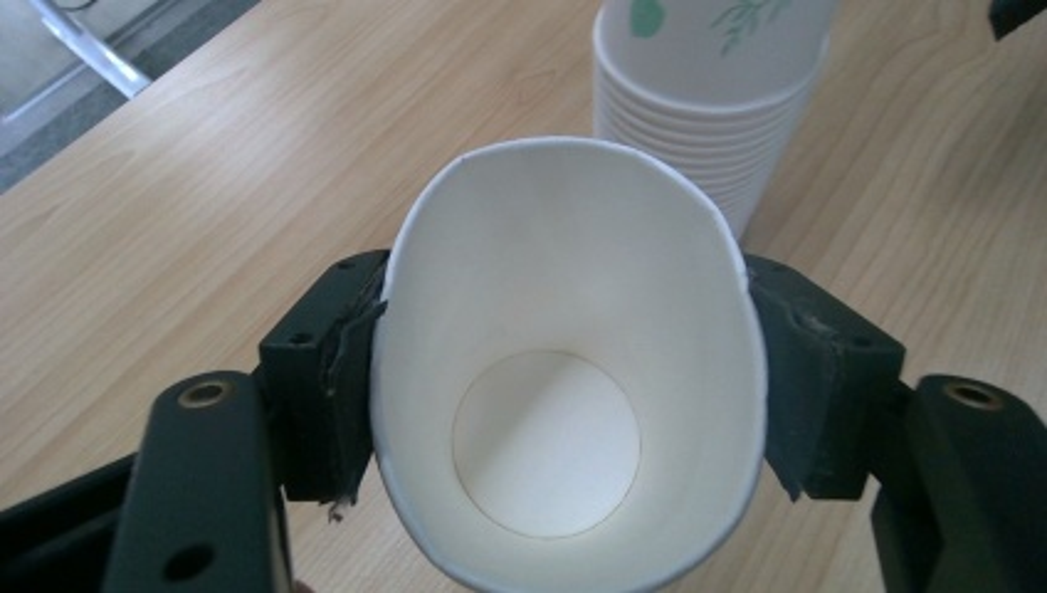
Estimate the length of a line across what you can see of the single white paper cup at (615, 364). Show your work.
Physical span ≈ 6.6 cm
Endpoints: (374, 364), (764, 364)
Span in the image = 764 − 374 = 390 px
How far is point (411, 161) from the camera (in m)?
0.290
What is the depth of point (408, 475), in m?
0.088
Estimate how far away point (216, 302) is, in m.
0.265
